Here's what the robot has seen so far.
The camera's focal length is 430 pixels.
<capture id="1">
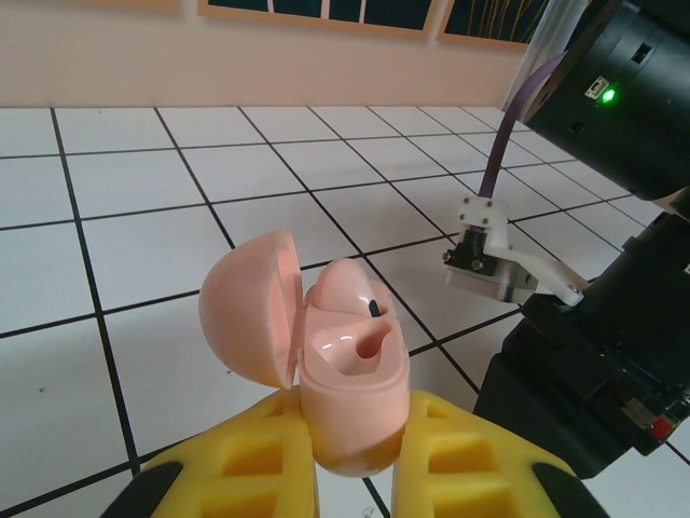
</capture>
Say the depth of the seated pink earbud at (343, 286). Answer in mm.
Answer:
92 mm.
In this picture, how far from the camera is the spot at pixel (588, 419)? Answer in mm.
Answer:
173 mm.
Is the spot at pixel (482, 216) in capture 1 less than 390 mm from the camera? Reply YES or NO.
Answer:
YES.
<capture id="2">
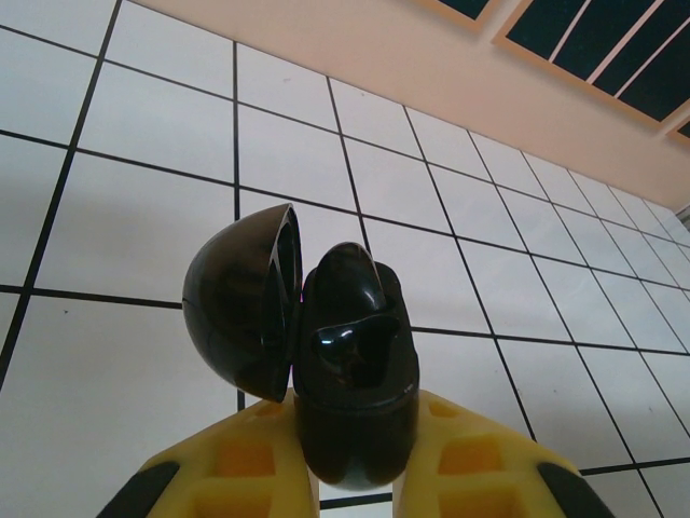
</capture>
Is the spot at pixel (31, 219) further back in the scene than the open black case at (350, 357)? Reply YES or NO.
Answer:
YES.
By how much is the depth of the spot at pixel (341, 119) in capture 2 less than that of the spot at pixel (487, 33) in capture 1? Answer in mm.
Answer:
259 mm.
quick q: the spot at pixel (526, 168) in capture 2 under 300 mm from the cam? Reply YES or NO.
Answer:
NO.
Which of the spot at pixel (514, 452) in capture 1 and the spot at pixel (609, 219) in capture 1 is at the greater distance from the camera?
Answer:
The spot at pixel (609, 219) in capture 1.
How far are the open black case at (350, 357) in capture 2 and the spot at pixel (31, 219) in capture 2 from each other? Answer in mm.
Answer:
221 mm.
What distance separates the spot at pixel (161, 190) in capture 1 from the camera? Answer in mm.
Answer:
370 mm.
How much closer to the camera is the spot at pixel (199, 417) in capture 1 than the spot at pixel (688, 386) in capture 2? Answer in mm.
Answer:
195 mm.
